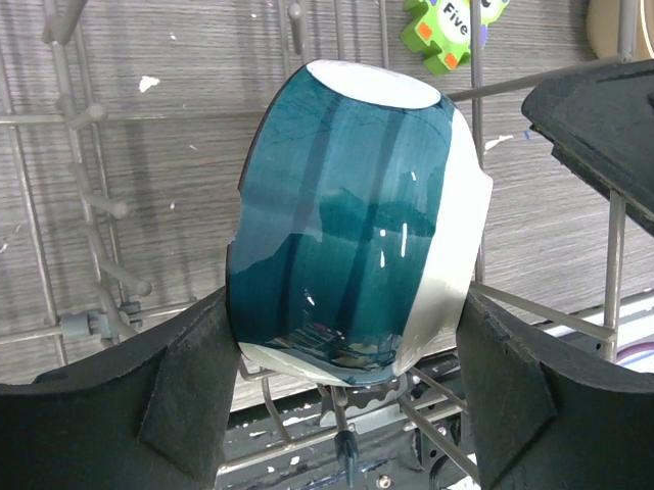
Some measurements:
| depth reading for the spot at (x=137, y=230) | 9.4 inches |
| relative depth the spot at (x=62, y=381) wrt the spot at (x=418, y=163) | -1.5 inches |
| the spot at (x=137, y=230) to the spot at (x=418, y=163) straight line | 6.9 inches |
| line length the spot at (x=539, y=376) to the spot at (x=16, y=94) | 9.6 inches |
